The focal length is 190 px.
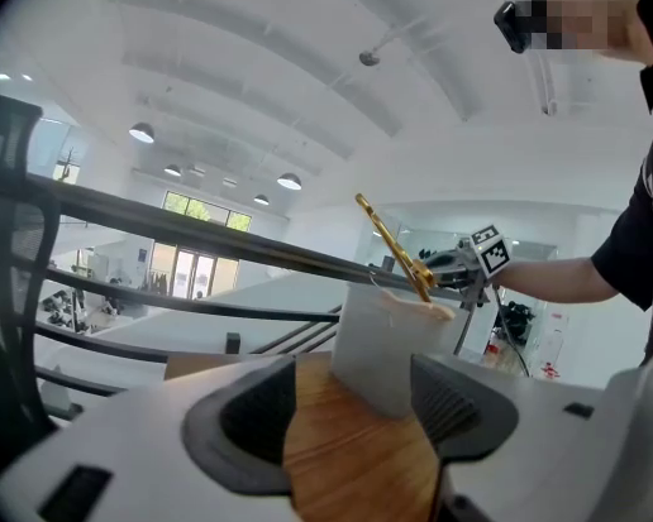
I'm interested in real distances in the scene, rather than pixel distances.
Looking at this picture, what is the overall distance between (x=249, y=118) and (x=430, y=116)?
12.009ft

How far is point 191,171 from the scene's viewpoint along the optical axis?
16.121 feet

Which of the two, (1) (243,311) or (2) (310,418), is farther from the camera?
(1) (243,311)

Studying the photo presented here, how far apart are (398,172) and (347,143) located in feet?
5.745

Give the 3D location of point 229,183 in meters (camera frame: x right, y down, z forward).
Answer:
(-3.140, -2.455, 5.636)

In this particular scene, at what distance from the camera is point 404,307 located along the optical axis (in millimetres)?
319

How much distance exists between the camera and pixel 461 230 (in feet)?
10.859

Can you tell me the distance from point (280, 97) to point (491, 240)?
13.855 feet

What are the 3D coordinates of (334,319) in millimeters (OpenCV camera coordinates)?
(30, 229, 726)

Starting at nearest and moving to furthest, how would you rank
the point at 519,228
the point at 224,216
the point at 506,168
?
the point at 506,168, the point at 519,228, the point at 224,216

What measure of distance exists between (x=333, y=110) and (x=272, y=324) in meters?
3.724

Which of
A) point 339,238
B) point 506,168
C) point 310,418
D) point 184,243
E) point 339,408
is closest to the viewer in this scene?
point 310,418

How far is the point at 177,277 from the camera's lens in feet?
20.286

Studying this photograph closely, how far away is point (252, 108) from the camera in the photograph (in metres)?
3.053

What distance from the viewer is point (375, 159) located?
3.505m

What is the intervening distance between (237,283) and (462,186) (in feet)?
23.489

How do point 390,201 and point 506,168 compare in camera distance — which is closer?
point 506,168

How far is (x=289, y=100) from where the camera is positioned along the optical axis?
297.3cm

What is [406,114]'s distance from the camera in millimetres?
2547

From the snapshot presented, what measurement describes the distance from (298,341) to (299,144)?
4360 millimetres

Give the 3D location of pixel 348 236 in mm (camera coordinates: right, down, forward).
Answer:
(468, -518, 4014)

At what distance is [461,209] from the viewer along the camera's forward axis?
2.272 meters

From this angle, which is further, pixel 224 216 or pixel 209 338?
pixel 224 216
